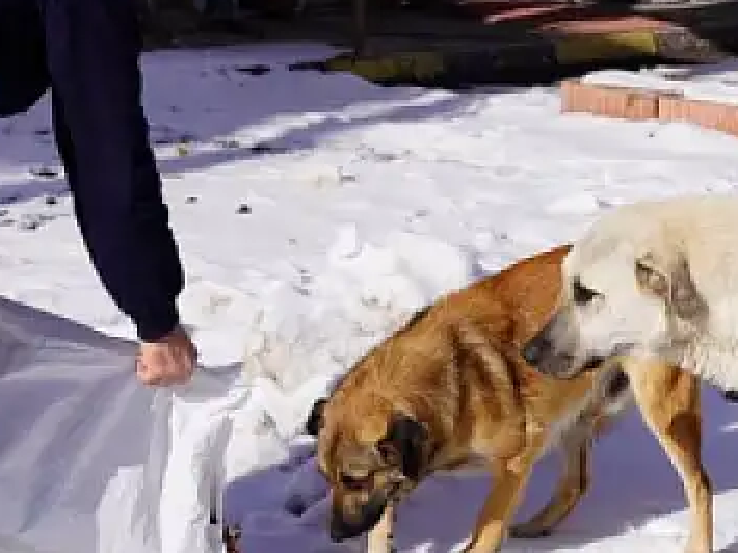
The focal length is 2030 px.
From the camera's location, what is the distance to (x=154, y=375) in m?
4.39

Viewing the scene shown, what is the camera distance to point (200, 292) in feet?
22.7

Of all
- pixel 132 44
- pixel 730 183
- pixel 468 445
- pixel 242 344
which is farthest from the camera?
pixel 730 183

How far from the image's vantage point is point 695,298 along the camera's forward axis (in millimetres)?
4336

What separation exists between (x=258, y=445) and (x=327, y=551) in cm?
65

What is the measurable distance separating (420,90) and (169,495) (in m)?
7.00

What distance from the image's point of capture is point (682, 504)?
556 cm

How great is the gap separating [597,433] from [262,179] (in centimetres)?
373

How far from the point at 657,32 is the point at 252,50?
2.72 meters

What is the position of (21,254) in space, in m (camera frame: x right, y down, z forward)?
(-1.29, -0.08, 7.62)

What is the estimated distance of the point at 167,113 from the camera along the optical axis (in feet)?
34.0

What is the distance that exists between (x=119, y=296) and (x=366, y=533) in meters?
1.25

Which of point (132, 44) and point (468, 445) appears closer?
point (132, 44)

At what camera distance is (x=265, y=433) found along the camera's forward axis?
5.91 metres

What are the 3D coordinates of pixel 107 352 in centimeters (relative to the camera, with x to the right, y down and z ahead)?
(-58, 17, 454)

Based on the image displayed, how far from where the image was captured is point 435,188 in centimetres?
870

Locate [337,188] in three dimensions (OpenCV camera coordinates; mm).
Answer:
(-132, -376, 8710)

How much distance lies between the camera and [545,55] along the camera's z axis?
12360 mm

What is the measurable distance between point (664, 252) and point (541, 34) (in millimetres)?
8483

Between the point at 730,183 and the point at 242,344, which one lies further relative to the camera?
the point at 730,183

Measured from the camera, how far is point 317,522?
542cm

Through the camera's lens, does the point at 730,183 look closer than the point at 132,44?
No

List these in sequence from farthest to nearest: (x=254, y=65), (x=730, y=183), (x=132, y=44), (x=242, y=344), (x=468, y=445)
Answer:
(x=254, y=65), (x=730, y=183), (x=242, y=344), (x=468, y=445), (x=132, y=44)
